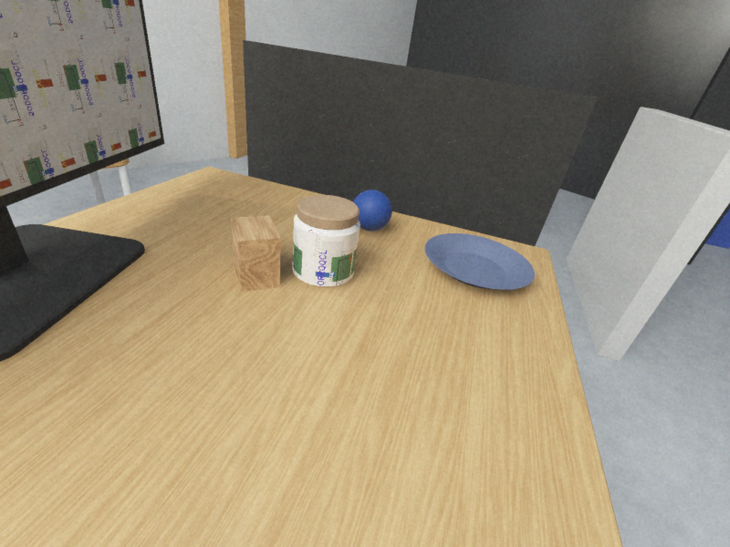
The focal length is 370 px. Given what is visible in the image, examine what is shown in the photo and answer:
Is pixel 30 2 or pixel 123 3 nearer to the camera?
pixel 30 2

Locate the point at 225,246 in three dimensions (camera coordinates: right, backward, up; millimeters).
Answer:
(-193, -510, 37)

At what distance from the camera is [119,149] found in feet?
1.66

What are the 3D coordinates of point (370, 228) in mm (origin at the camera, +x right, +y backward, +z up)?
(8, -587, 72)

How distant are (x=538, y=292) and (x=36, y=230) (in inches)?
26.29

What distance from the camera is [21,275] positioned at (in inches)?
15.25

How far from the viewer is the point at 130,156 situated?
0.53 m

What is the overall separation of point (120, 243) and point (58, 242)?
6.7cm

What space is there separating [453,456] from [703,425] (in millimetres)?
1413

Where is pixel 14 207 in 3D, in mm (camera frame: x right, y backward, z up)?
(-1722, -1802, 325)

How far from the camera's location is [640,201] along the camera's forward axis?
4.681ft

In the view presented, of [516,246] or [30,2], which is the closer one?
[30,2]

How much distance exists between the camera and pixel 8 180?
363mm

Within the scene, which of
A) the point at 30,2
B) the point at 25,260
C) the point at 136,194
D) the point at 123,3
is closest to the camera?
the point at 30,2

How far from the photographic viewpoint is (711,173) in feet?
3.45

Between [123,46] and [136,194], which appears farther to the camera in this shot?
[136,194]

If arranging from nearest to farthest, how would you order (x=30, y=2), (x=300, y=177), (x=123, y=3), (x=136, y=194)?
(x=30, y=2)
(x=123, y=3)
(x=136, y=194)
(x=300, y=177)

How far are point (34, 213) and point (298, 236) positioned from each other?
2047mm

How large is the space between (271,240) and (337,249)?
0.244 feet

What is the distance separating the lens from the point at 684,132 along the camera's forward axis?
4.105 ft

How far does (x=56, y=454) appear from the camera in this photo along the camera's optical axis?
0.822 ft

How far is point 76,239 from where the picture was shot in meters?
0.46

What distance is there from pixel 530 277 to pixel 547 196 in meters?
0.33
